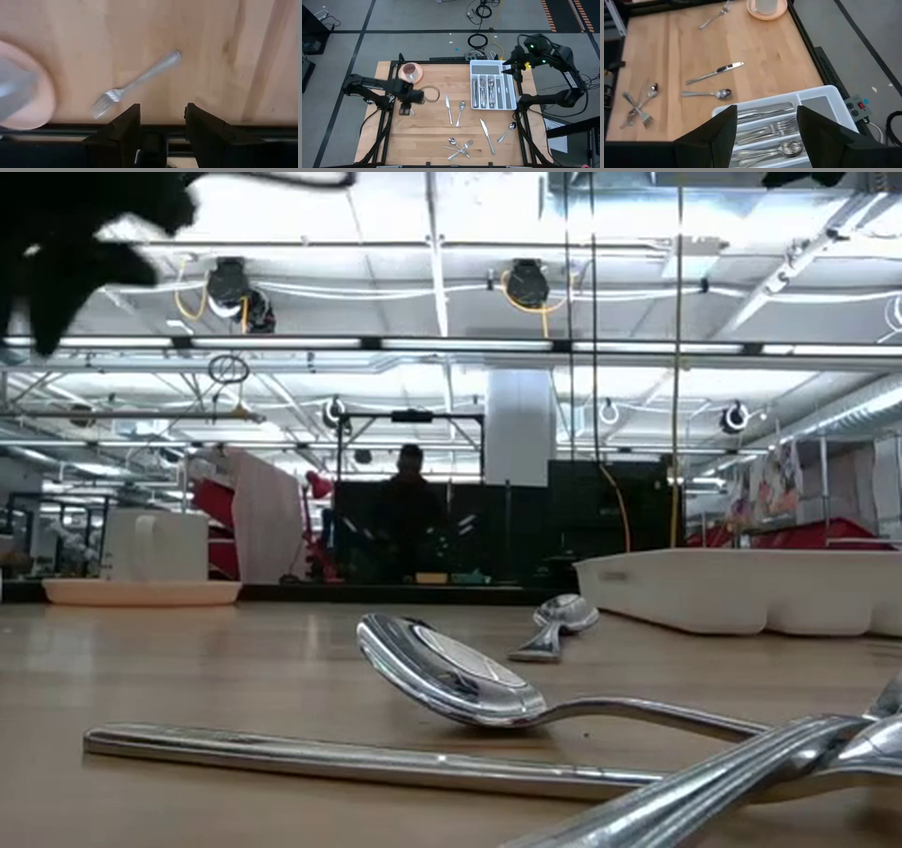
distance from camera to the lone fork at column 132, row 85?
It's roughly 27.7 cm from the lens.
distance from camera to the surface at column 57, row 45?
It's roughly 25.0 cm from the lens.
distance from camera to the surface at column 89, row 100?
It's roughly 29.6 cm from the lens.
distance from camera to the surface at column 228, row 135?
It's roughly 6.2 cm from the lens.
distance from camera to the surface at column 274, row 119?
It's roughly 29.5 cm from the lens.
